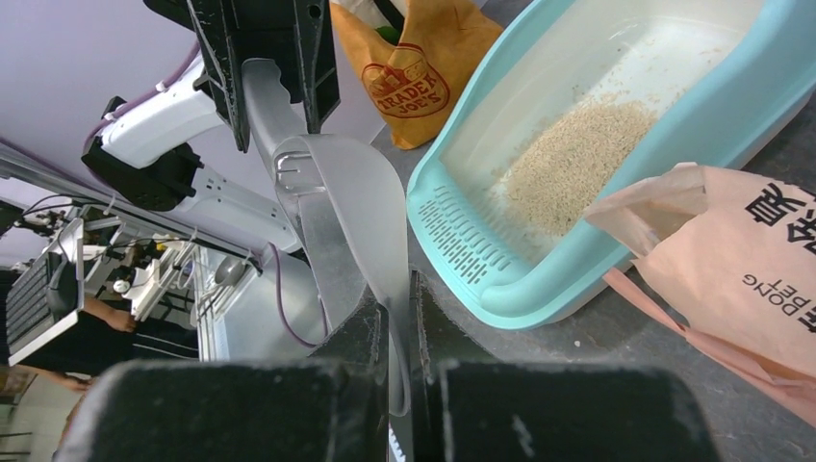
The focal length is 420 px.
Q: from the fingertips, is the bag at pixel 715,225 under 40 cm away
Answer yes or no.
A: Yes.
